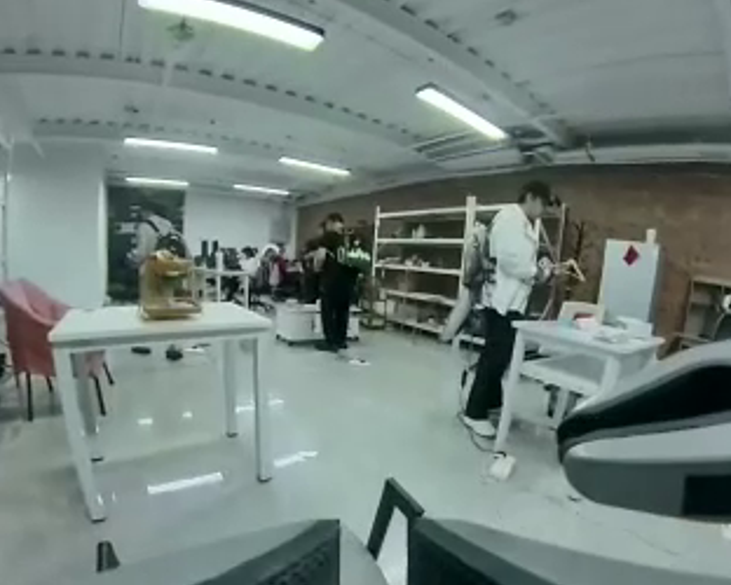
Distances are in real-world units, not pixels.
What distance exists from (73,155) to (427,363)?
20.717ft

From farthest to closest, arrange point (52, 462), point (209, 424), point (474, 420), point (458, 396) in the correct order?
point (458, 396)
point (474, 420)
point (209, 424)
point (52, 462)

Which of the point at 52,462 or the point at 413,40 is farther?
the point at 413,40

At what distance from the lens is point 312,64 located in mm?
3198

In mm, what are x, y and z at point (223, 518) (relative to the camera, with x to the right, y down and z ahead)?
(-586, 900, 1190)

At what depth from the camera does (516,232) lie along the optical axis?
86.47 inches

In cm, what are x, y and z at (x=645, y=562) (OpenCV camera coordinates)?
(113.6, 104.4, 92.1)

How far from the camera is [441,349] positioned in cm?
433.8

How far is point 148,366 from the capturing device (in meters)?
2.966

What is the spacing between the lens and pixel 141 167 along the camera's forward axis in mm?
5619

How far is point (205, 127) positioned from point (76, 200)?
2.488 meters

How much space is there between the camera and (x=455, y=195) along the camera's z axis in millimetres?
5313

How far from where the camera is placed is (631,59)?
2.215m

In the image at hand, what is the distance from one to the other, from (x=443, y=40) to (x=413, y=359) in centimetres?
304.7

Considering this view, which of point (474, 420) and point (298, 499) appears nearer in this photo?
point (298, 499)

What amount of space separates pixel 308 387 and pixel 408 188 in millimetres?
4347

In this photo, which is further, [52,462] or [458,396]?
[458,396]

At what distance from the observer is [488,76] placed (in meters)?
2.857

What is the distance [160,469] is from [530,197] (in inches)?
109.59

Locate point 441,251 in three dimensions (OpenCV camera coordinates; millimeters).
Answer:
(1144, -633, 5278)

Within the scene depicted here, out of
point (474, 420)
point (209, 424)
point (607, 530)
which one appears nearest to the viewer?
point (607, 530)

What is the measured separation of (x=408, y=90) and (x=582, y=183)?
230.8 centimetres

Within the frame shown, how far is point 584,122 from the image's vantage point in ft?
11.429
